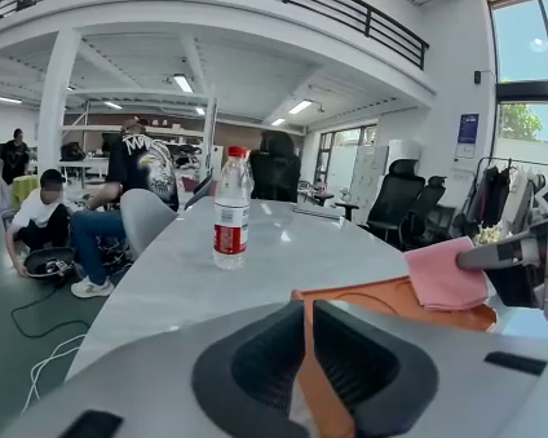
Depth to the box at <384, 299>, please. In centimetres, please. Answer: The box at <384, 299> sits about 20.9 centimetres away.
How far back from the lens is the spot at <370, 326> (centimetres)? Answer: The depth is 7.1 centimetres.
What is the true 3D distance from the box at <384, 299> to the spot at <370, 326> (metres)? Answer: Straight line: 0.177 metres.
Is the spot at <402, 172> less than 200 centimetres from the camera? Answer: Yes
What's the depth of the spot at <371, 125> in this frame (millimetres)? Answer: Close to 3968 millimetres.
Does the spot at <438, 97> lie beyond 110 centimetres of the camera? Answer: Yes
